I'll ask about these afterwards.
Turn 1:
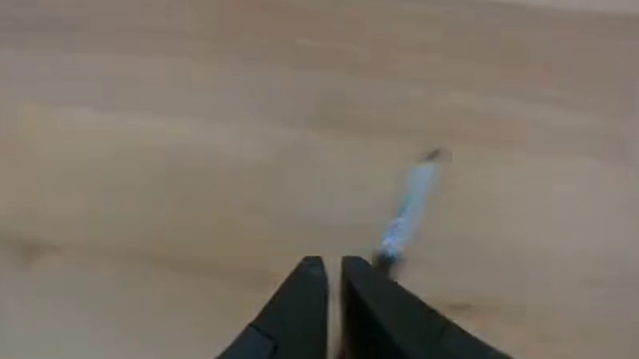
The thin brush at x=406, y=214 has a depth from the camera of 16.3 cm.
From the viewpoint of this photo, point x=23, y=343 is 16.9 cm away.
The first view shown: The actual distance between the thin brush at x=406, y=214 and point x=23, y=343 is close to 13.4 cm.
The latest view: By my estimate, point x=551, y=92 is 15.9 cm from the camera.
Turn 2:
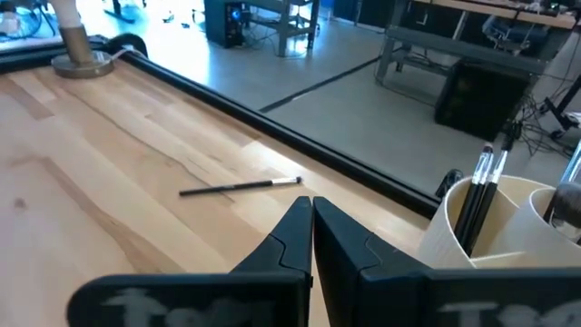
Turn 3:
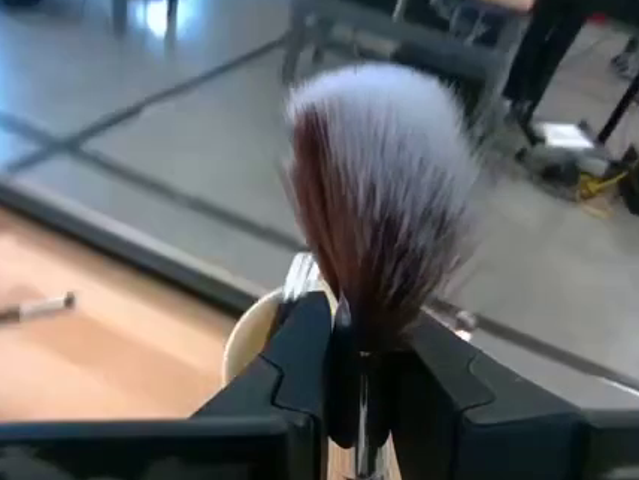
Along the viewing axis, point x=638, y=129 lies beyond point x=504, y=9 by 96.3 cm.
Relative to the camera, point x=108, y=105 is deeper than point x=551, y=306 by 44.9 cm.
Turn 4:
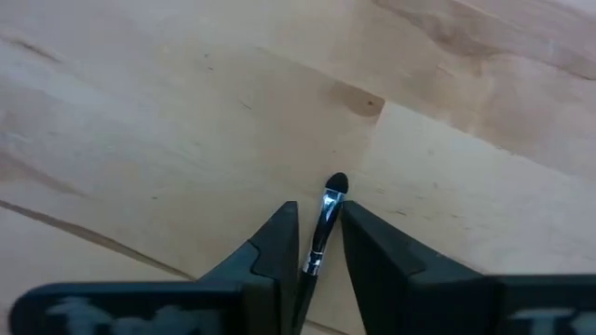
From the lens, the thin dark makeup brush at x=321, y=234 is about 10.1 cm away.
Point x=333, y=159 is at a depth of 10.2 cm.
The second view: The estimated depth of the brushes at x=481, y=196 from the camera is 23.5 cm.
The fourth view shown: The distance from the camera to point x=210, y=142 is 10.1 cm.
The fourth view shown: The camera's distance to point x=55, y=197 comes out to 10.0 cm.
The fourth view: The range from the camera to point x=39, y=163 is 9.9 cm.
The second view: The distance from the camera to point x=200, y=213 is 30.6 cm.
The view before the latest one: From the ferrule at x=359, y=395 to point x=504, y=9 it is 289.0 cm.
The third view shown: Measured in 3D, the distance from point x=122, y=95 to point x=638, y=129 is 345.9 cm.
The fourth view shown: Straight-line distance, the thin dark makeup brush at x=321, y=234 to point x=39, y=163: 9.7 cm.
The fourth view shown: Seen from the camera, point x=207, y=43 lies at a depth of 10.0 cm.
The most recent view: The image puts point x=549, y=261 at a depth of 10.6 cm.
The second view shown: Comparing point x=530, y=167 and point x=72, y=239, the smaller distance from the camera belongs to point x=72, y=239.
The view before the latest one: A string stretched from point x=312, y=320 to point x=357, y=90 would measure 4.1 cm.
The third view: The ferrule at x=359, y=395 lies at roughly 8.2 cm from the camera.
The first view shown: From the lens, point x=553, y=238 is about 16.4 cm away.
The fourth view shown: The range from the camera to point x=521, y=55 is 10.3 cm.
